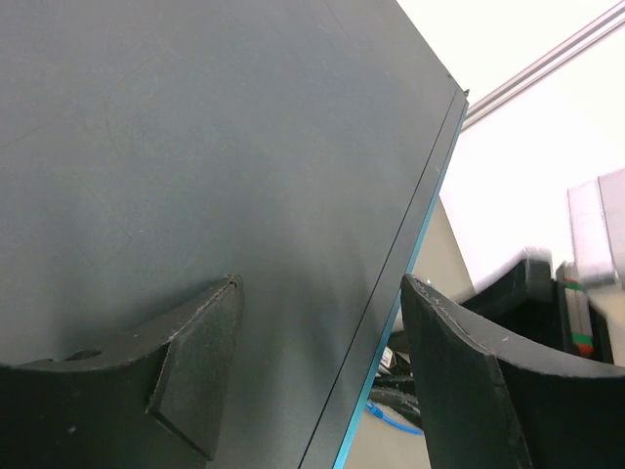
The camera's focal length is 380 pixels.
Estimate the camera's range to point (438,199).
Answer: about 89.7 centimetres
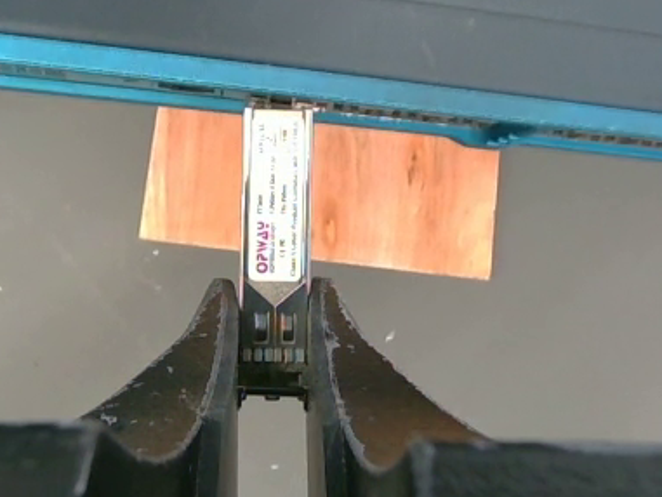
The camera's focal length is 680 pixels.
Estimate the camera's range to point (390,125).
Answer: about 16.7 centimetres
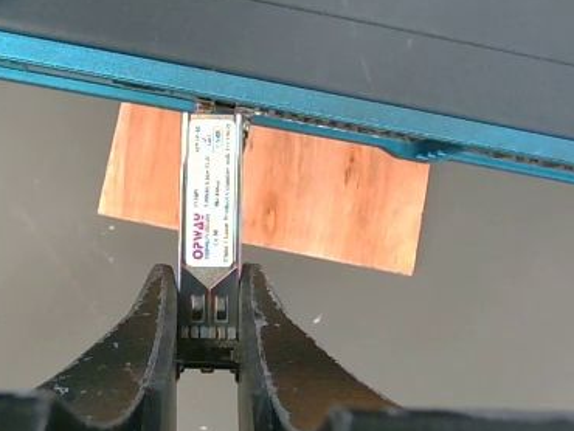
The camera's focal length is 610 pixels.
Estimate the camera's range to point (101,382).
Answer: about 7.9 centimetres
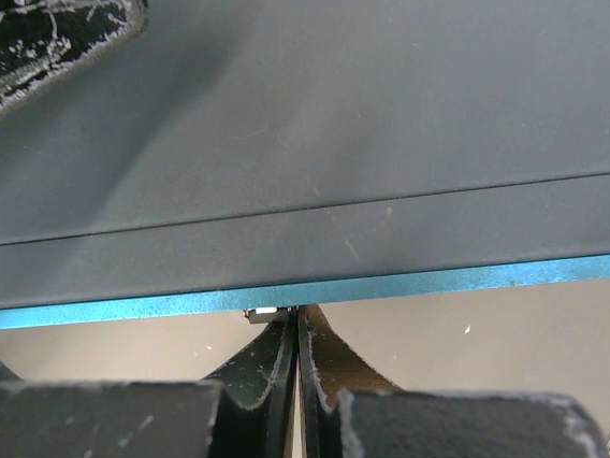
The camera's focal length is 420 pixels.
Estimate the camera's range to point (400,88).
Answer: about 9.6 centimetres
